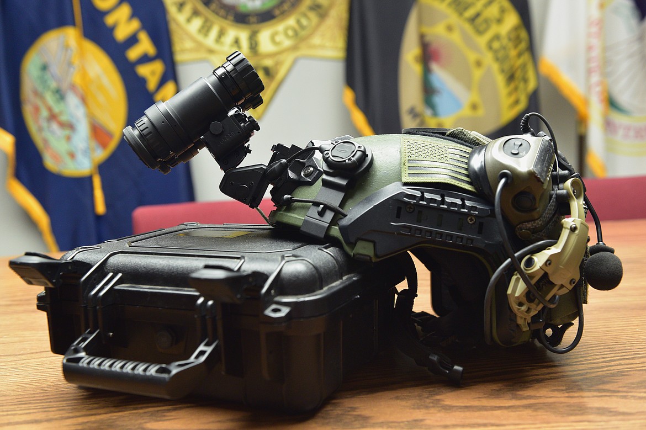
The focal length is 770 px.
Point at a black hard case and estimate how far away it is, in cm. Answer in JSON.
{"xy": [213, 314], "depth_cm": 54.5}
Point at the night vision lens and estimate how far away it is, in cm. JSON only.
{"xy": [193, 113], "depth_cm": 65.6}
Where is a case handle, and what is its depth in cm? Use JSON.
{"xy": [136, 370], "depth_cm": 53.3}
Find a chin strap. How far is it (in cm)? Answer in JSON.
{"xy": [410, 332], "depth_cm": 63.9}
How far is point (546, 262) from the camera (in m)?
0.570
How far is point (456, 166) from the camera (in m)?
0.609
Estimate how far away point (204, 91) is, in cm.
65.9
